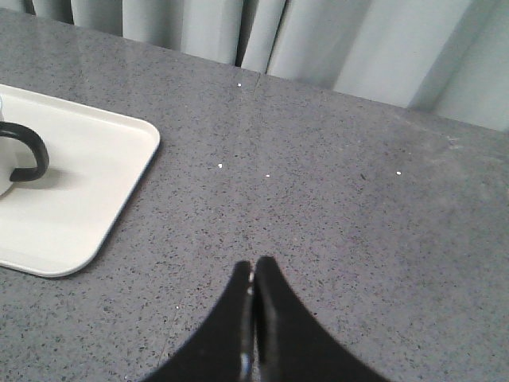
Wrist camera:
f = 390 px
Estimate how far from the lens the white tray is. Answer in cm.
37.0
